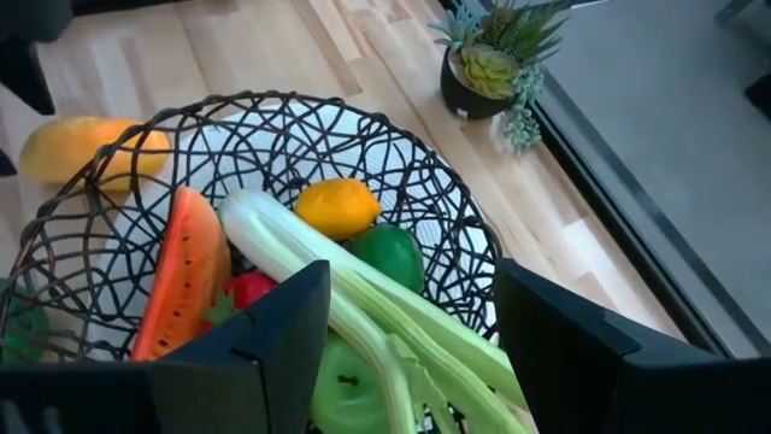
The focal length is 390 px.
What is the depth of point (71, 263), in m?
0.333
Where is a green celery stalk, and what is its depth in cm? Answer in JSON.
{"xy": [398, 320], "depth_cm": 24.7}
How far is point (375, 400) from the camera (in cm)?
26.2
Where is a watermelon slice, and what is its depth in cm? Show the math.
Position in the image: (181, 283)
Edges: (155, 272), (223, 291)
Size in pixels = sqrt((223 - 155)^2 + (291 - 272)^2) = 71 px
Actual size: about 4.7 cm
Depth = focal length * actual size / size in pixels = 390 * 4.7 / 71 = 25.8 cm
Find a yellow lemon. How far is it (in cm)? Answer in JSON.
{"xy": [337, 206], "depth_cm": 33.6}
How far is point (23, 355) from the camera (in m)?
0.272
